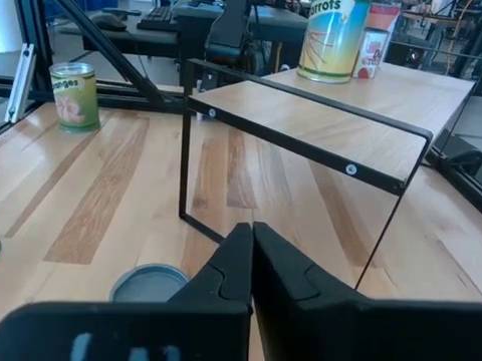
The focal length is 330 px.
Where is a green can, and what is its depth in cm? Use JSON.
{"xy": [71, 74], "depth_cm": 49.8}
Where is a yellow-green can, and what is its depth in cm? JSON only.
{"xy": [337, 15], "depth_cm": 35.9}
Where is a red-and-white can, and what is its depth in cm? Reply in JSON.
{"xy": [373, 44], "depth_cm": 41.3}
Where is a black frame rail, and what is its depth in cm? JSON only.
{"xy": [391, 185], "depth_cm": 21.4}
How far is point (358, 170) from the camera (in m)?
0.23
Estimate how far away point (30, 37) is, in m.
0.59
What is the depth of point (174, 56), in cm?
103.8
